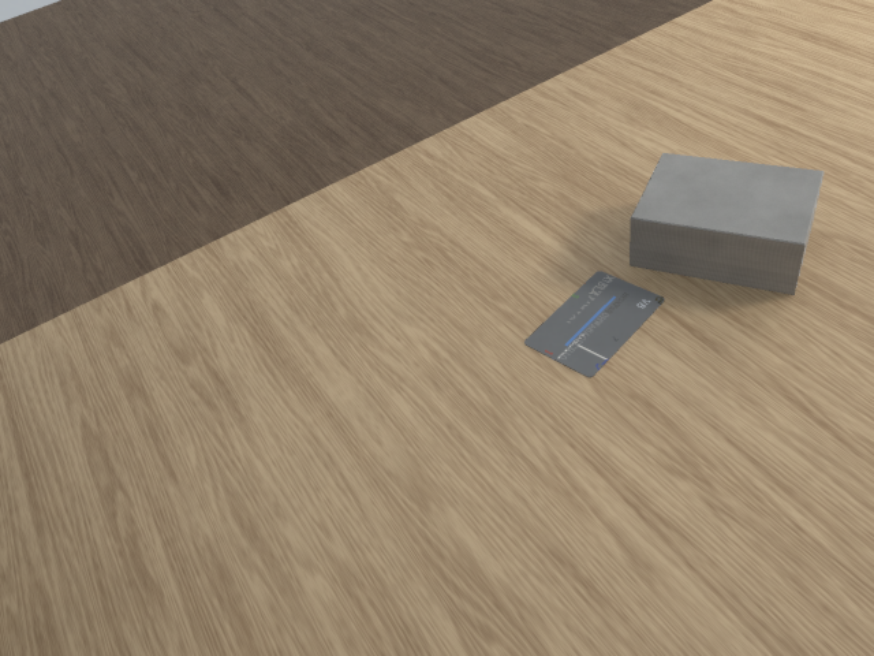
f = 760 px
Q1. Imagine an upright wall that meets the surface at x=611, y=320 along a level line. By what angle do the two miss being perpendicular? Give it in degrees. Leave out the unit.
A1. 0

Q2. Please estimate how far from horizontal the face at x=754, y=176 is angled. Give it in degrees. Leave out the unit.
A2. 0

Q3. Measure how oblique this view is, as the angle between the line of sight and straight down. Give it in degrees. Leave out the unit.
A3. 46

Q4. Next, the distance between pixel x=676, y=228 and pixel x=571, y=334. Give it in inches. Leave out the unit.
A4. 4

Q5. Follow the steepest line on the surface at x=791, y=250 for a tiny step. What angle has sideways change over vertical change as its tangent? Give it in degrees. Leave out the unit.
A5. 1

